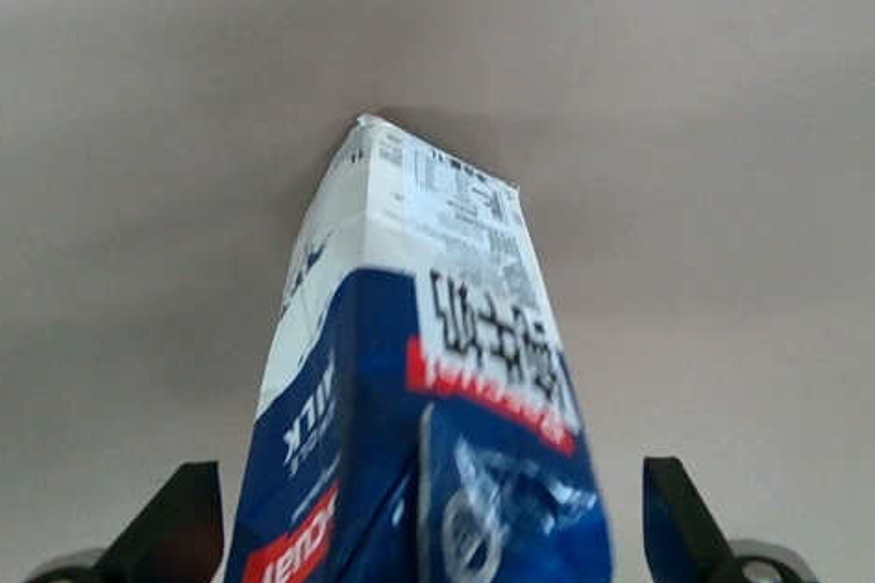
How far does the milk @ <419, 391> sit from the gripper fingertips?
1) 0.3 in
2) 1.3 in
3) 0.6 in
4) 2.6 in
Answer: 2
